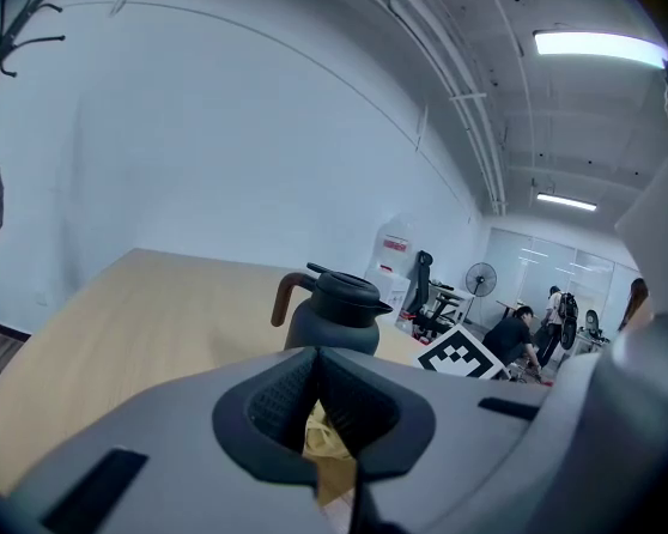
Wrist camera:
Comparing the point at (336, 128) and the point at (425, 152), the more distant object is the point at (425, 152).
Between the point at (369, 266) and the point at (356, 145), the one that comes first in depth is the point at (356, 145).
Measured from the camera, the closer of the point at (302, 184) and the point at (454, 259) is the point at (302, 184).
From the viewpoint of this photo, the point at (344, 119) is 112 centimeters away.
